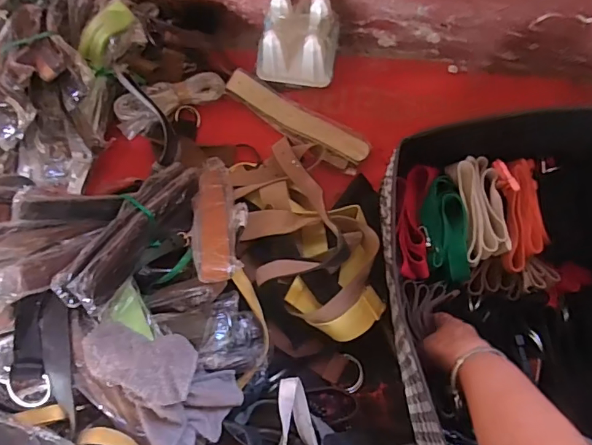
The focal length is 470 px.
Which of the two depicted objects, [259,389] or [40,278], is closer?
[40,278]

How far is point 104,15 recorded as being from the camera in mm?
720

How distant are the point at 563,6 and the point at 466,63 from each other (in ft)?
0.540

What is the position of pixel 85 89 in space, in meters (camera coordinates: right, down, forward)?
(-0.299, -0.188, 0.671)

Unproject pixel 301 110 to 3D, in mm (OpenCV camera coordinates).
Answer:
(8, -182, 771)

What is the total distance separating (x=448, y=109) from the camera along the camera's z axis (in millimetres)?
790

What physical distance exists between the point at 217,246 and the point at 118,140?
1.232 ft

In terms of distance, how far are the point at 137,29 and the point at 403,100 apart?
1.466ft

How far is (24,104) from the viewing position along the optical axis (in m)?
0.639

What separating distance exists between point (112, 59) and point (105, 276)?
15.23 inches

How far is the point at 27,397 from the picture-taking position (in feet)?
1.734

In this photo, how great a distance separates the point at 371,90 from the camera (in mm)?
811

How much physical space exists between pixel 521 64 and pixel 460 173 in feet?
1.048

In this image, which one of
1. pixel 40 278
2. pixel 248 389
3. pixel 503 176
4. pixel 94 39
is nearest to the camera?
pixel 40 278

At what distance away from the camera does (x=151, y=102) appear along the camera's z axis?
71.7 cm

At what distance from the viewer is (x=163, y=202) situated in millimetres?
617

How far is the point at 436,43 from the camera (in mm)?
809

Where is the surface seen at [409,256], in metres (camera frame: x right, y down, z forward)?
(0.148, 0.045, 0.620)

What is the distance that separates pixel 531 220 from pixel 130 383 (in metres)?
0.536

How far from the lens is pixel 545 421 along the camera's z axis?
37.9 centimetres

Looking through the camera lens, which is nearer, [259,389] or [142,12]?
[259,389]

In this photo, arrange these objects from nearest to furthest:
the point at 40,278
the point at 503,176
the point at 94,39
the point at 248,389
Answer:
the point at 40,278
the point at 248,389
the point at 503,176
the point at 94,39

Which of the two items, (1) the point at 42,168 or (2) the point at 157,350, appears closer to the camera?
(2) the point at 157,350
